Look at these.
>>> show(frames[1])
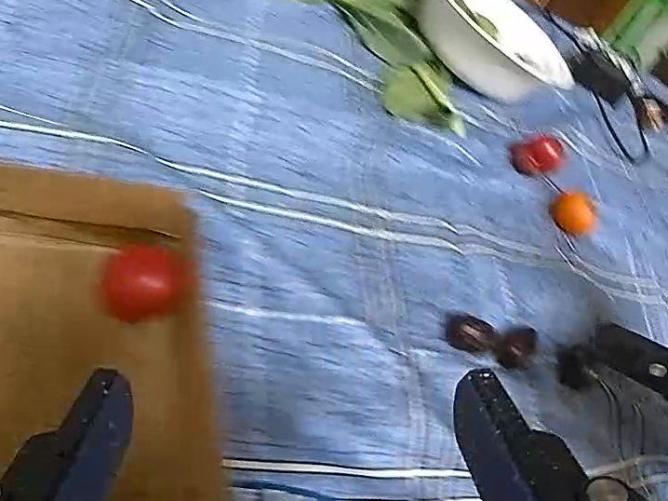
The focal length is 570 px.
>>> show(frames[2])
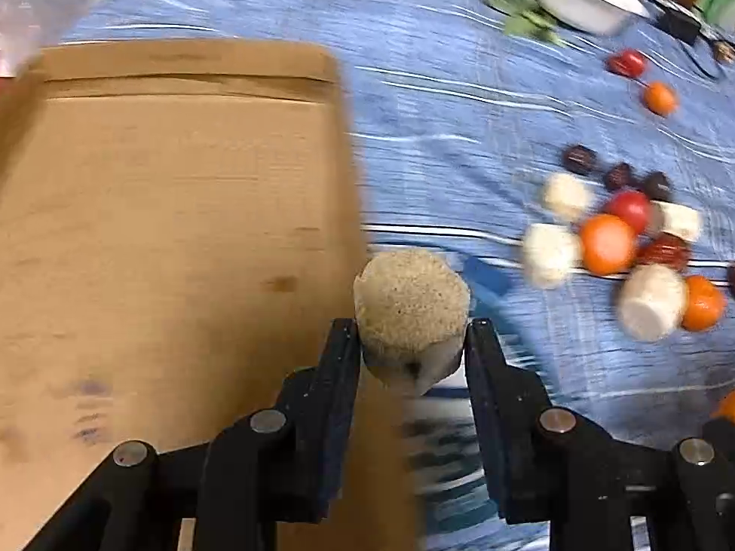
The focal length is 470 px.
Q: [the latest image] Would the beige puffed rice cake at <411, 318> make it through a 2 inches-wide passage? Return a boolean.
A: true
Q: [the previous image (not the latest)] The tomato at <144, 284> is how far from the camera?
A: Relative to the camera, the tomato at <144, 284> sits at a depth of 8.2 inches.
